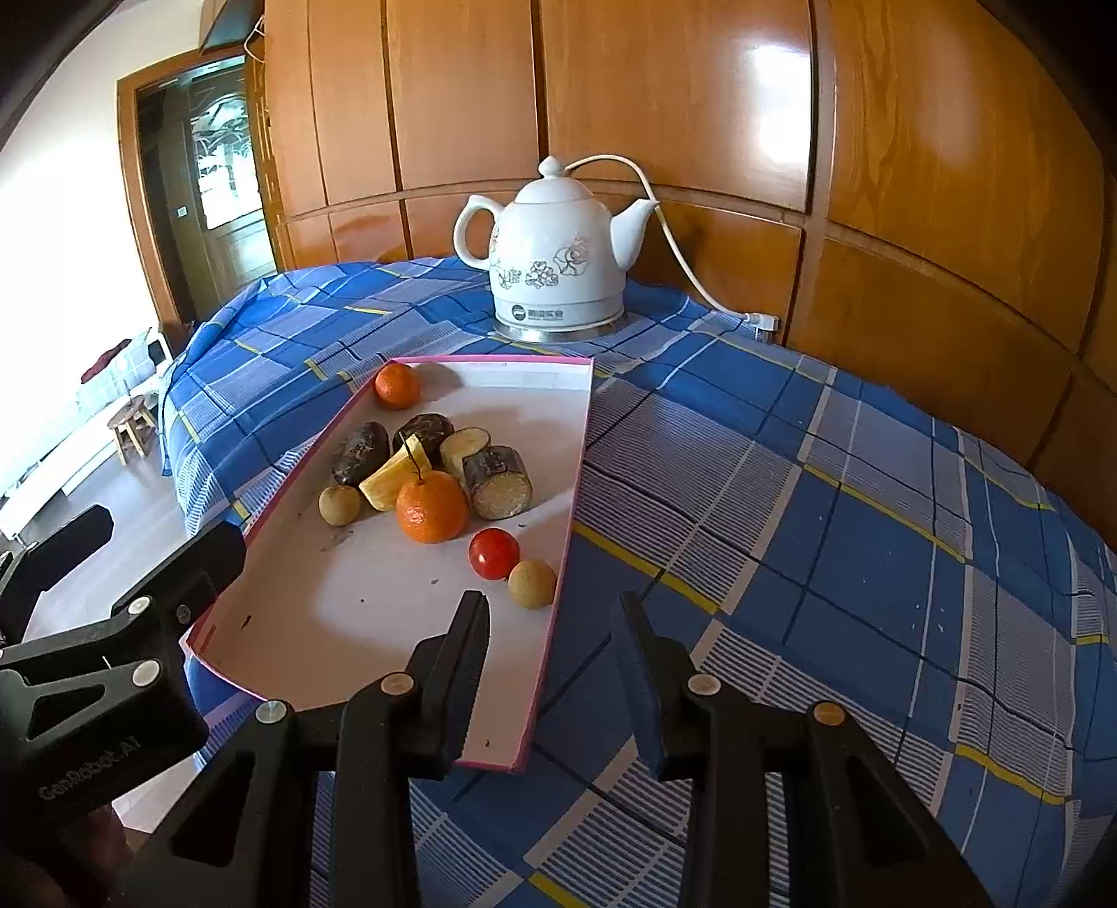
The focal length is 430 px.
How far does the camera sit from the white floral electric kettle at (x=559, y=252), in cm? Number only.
36.8

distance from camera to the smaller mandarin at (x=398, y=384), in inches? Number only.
13.0

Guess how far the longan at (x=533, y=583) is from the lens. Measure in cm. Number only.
19.7

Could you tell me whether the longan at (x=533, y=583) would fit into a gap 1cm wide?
no

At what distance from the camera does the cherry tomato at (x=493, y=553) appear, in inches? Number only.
8.3

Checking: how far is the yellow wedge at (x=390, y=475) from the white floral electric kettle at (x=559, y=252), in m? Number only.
0.274

